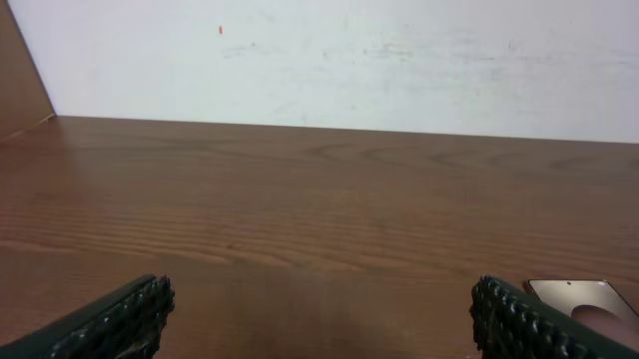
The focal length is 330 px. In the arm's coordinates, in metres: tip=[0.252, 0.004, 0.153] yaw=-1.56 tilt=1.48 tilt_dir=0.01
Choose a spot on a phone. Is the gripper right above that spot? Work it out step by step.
Phone: pixel (586, 299)
Where the gripper would land: below the picture
Offset right in the picture ≈ 0.243 m
Offset up in the picture ≈ 0.126 m
Picture right, in the arm's axes = (cos(yaw), sin(yaw)) = (cos(-1.56), sin(-1.56)) = (0.011, -1.000)
Picture up, in the arm's axes = (-sin(yaw), cos(yaw)) = (1.000, 0.011)
Move = offset right × picture right + offset up × picture up = 0.243 × (0.011, -1.000) + 0.126 × (1.000, 0.011) = (0.129, -0.242) m
Goal = tip + move = (0.252, 0.004) + (0.129, -0.242) = (0.381, -0.238) m
Distance to move = √(0.129² + (-0.242)²) = 0.274 m
Lined up (within 0.02 m)? 0.274 ≥ 0.02, so no
